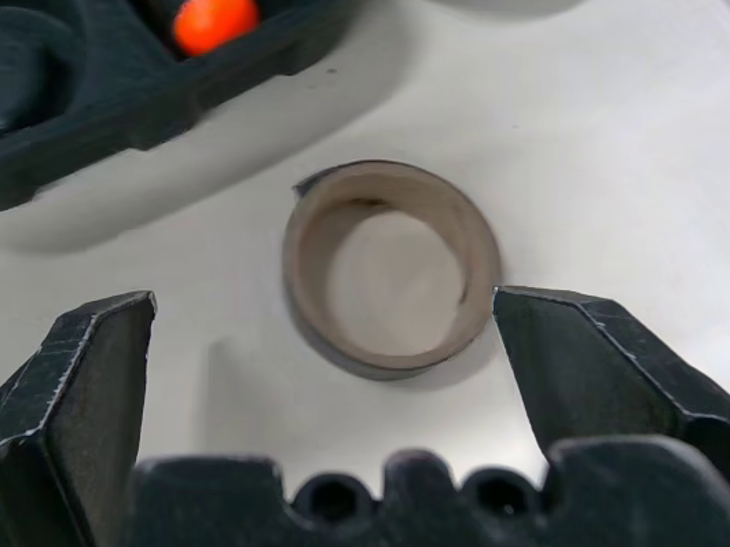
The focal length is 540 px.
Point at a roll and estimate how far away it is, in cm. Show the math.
Location: (389, 267)
Edges: (283, 270), (501, 270)
Size in pixels = 501 - 283 = 218 px
Physical size: about 5.6 cm
Distance = focal length * physical size / size in pixels = 540 * 5.6 / 218 = 13.9 cm
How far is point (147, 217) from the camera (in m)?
0.140
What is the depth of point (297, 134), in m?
0.149
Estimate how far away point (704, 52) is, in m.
0.169
